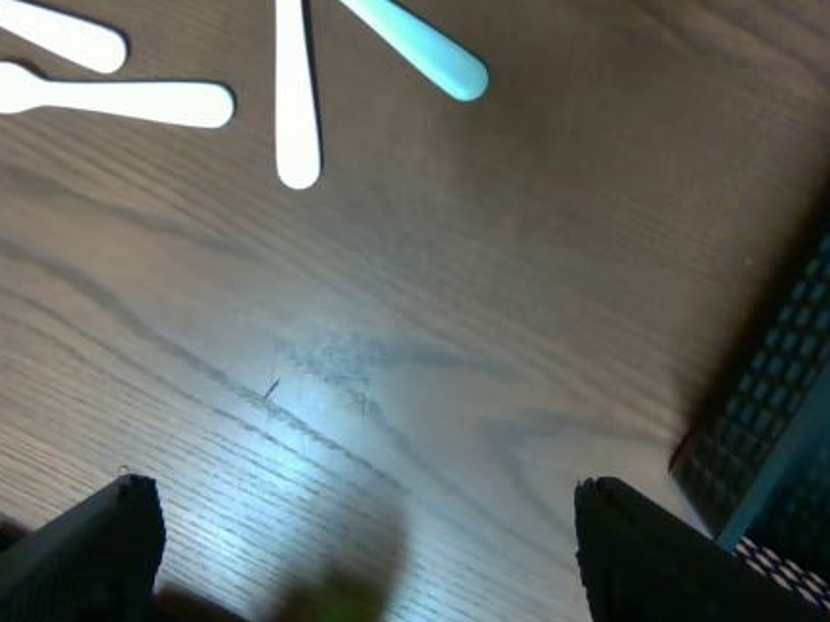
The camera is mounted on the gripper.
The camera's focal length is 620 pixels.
(1) What's the sideways direction that gets the gripper clear of the white handle at (86, 42)?
Solution: right
(2) Would advancing the gripper 50 cm along its pointing direction carry the fingertips beyond the point level with the white handle at (86, 42)? True or false?
Solution: true
